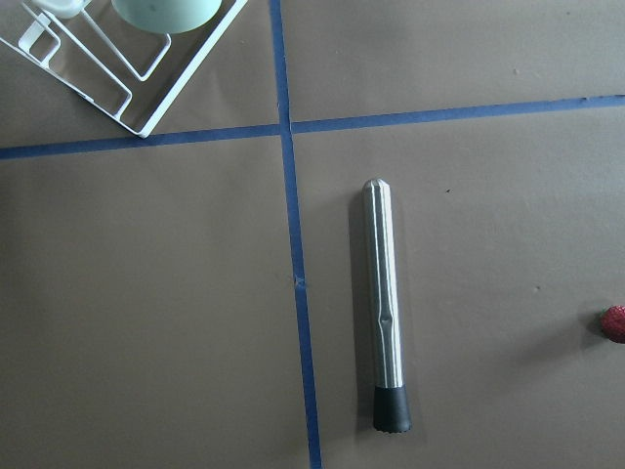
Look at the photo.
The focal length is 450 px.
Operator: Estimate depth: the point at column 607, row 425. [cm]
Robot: 39.2 centimeters.
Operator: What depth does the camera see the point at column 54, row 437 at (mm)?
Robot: 384 millimeters.
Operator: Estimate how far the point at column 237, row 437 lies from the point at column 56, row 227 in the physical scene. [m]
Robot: 0.237 meters.
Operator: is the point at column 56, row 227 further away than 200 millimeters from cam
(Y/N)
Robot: Y.
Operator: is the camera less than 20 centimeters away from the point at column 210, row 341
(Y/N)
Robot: N.
